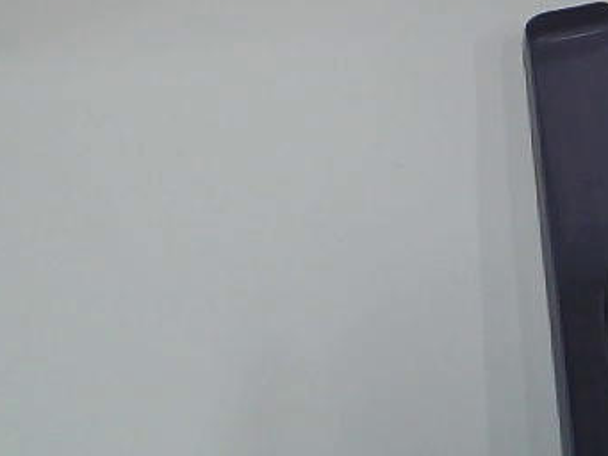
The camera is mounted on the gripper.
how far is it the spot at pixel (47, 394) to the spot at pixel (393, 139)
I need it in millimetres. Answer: 238 millimetres
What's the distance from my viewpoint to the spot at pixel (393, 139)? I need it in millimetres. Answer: 520 millimetres
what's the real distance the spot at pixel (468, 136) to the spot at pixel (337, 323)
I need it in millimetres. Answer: 150 millimetres
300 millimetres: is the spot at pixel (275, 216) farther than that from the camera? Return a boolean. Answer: true
